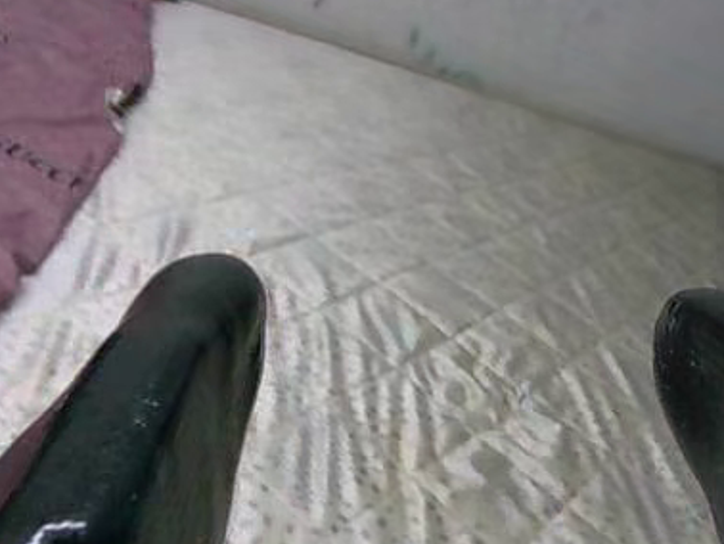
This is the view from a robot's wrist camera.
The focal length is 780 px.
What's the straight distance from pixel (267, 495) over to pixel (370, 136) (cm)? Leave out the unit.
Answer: 66.6
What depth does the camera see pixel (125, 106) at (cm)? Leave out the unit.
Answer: 94.2
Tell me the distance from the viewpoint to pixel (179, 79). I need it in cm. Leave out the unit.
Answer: 106.0
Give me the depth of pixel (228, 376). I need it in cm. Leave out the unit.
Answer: 8.7
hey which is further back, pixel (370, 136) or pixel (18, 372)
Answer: pixel (370, 136)
